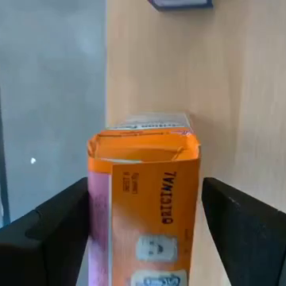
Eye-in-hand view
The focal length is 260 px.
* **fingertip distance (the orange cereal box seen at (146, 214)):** 1 inch
